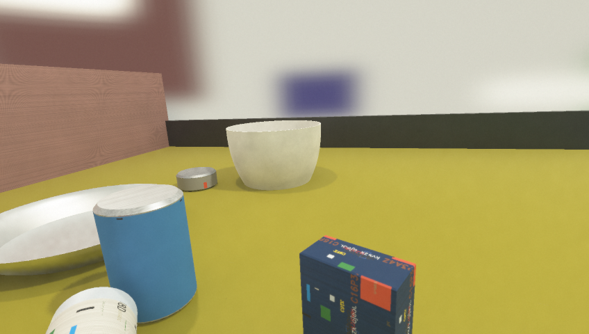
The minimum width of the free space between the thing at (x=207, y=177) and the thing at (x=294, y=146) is 4.4 centimetres.
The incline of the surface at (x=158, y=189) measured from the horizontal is 0°.
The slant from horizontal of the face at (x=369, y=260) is 0°.
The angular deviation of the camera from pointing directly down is 76°.
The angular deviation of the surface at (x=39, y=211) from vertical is 43°.
